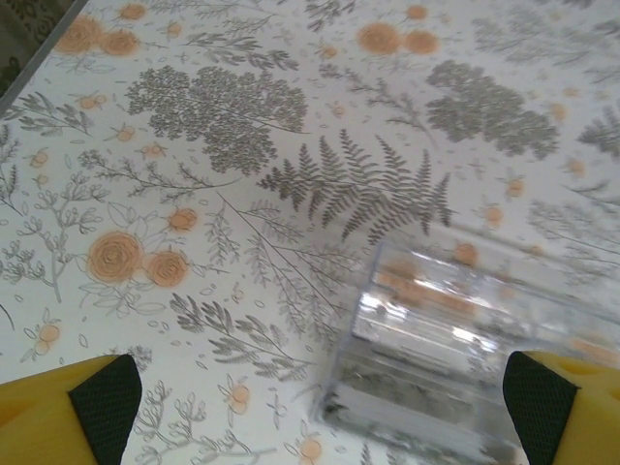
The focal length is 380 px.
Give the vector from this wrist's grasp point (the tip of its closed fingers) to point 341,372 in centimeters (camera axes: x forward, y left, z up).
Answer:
(16.7, -1.8, -6.2)

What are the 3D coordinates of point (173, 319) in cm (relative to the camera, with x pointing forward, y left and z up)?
(26.6, 9.9, -6.1)

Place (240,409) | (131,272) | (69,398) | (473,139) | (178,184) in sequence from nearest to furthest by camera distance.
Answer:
(69,398) < (240,409) < (131,272) < (178,184) < (473,139)

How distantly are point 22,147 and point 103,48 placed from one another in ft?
0.37

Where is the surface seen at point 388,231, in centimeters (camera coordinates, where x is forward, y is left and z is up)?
(29.7, -5.9, 0.2)

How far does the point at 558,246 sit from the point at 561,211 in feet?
0.10

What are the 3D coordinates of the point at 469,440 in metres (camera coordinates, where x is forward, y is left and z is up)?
(0.201, -0.084, -0.111)

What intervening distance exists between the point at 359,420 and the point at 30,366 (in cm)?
22.4

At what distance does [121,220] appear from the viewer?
0.944 feet

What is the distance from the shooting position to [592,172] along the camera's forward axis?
326mm

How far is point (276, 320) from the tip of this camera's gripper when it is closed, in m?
0.18

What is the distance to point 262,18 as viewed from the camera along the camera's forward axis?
36.1 cm

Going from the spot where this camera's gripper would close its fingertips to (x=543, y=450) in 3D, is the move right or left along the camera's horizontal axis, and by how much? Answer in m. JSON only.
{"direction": "right", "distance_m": 0.047}

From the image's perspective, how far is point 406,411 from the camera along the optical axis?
20.3 cm

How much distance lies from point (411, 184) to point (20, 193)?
1.014ft

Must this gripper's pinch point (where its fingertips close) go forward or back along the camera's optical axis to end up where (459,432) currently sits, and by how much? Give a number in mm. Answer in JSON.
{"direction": "forward", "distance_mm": 108}

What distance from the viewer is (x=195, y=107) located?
0.32 meters

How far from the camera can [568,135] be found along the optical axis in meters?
0.34

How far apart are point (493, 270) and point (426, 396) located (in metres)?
0.11

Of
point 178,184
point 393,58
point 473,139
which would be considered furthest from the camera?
point 393,58

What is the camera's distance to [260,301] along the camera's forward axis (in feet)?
0.90

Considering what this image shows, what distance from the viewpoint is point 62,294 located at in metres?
0.27

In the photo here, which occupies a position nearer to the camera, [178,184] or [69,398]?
[69,398]

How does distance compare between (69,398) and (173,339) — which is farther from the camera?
(173,339)

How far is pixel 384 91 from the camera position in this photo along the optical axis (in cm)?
34.1

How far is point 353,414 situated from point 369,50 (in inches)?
12.31
